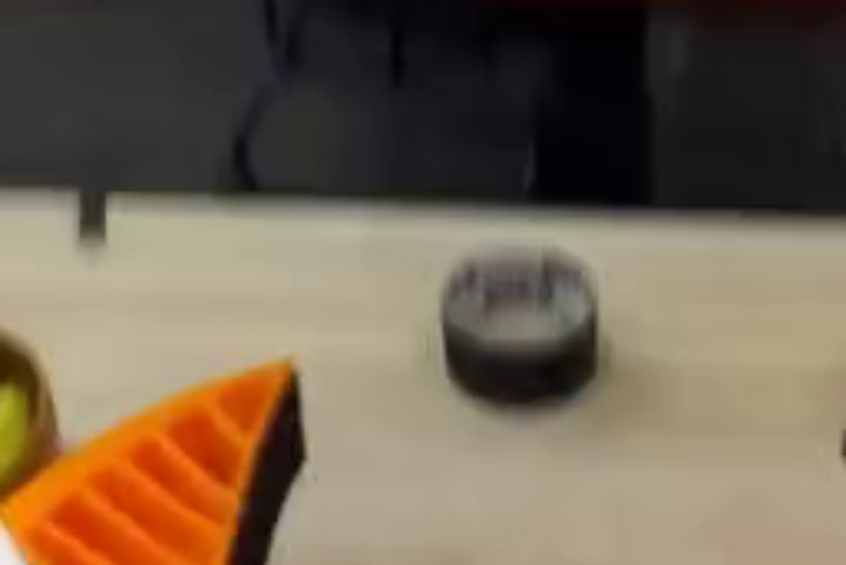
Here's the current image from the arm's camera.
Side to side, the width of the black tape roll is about 8 centimeters.
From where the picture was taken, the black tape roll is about 66 centimeters away.
